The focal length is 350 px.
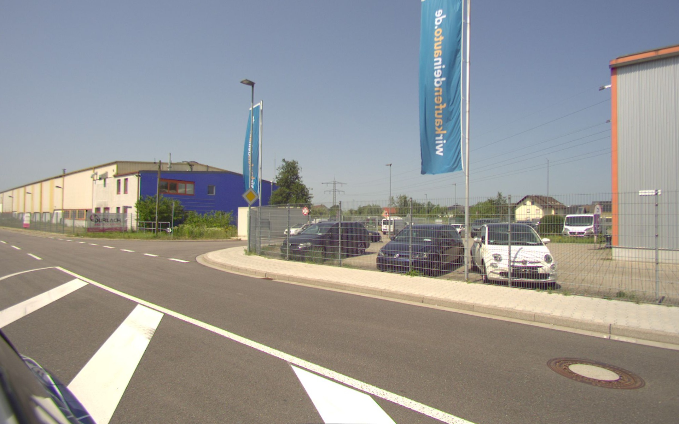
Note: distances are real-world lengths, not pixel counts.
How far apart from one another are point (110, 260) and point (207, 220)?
2517cm

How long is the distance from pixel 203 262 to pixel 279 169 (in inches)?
1365

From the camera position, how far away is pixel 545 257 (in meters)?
8.08

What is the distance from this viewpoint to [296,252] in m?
12.8

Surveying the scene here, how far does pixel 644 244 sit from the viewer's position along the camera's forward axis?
42.1ft

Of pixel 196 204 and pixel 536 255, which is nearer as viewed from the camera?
pixel 536 255

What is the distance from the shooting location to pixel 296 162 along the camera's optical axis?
49.5m

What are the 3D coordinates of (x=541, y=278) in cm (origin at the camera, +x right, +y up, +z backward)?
(466, -149, -793)

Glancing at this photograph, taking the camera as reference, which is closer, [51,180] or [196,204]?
[196,204]

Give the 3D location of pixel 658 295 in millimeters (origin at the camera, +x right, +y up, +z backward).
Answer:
(6519, -1654, -7090)

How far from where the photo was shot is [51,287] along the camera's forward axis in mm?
7761

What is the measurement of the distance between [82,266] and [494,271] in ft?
41.5

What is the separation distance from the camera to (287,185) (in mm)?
47545

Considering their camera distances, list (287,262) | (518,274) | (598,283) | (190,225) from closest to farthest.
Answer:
1. (518,274)
2. (598,283)
3. (287,262)
4. (190,225)

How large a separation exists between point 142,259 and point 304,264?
7418mm

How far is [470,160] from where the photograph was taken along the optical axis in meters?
9.09

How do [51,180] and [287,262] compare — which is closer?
[287,262]

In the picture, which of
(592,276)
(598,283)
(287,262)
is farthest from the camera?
(287,262)

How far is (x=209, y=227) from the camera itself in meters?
36.6

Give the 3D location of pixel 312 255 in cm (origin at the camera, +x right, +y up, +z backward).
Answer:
(-78, -156, -1250)

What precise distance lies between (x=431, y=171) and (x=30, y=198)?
91.9 meters

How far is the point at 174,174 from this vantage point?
132ft

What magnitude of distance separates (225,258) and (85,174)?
155 ft
